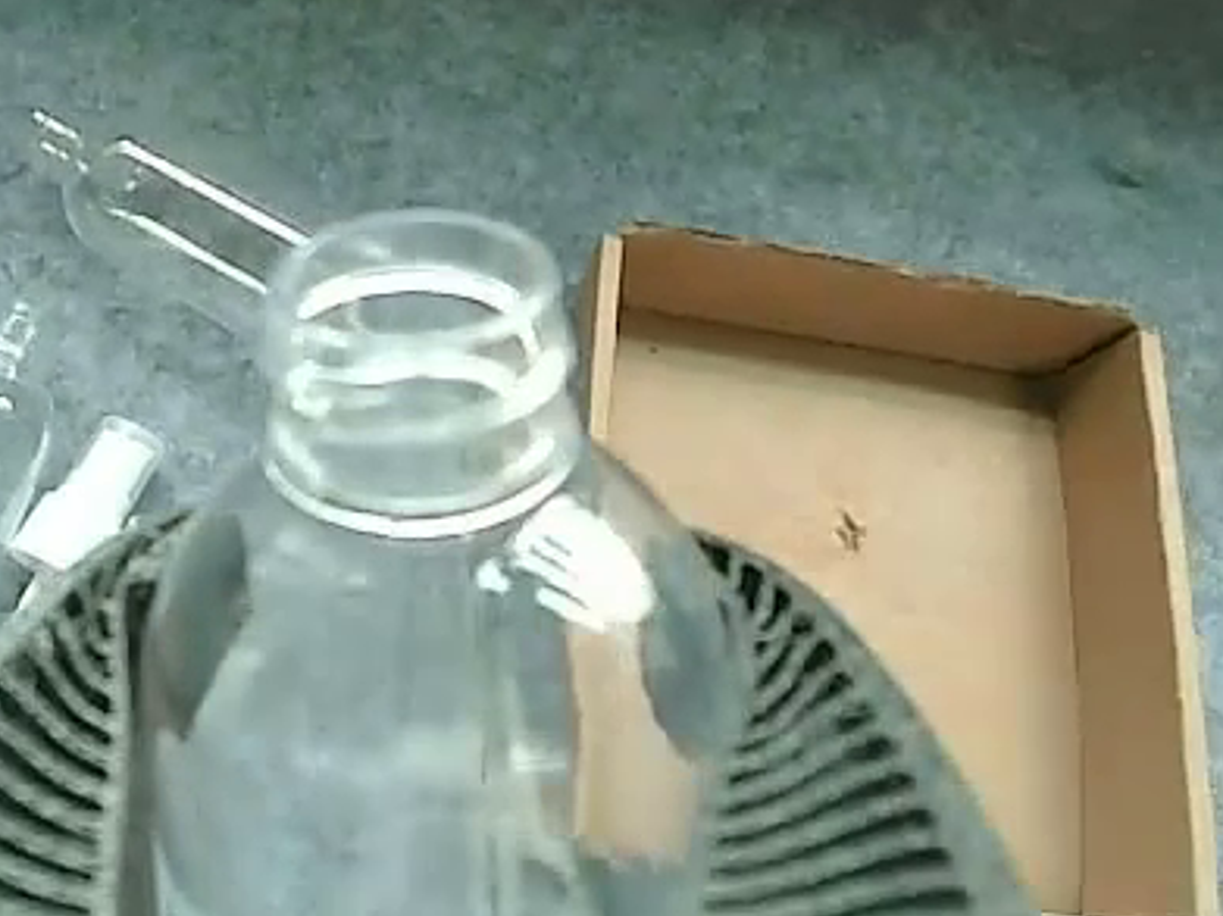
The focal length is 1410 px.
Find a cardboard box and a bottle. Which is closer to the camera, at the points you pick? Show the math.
Cardboard box: at (949, 448), depth ≈ 39.9 cm
Bottle: at (433, 698), depth ≈ 9.9 cm
Depths: 9.9 < 39.9
Closer to the camera: bottle
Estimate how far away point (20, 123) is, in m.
0.41
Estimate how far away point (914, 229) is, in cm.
43.2
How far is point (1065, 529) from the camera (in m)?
0.39
